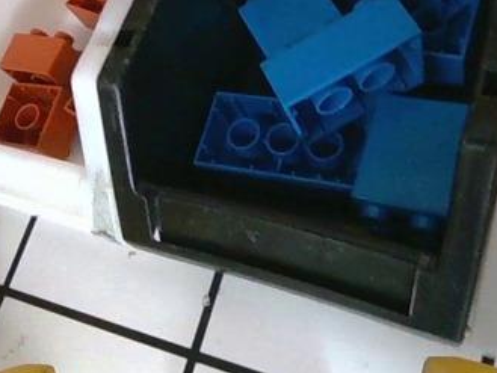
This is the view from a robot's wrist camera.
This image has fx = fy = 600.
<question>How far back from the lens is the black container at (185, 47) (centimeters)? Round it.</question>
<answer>21 cm or so.</answer>
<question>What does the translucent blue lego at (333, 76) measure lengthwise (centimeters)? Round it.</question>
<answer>Best guess, 5 cm.</answer>
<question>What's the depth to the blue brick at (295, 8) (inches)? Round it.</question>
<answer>Estimated at 9 in.</answer>
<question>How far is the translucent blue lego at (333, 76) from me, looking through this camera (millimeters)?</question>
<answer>Approximately 185 mm.</answer>
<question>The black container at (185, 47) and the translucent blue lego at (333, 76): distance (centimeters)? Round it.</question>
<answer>That's roughly 6 cm.</answer>
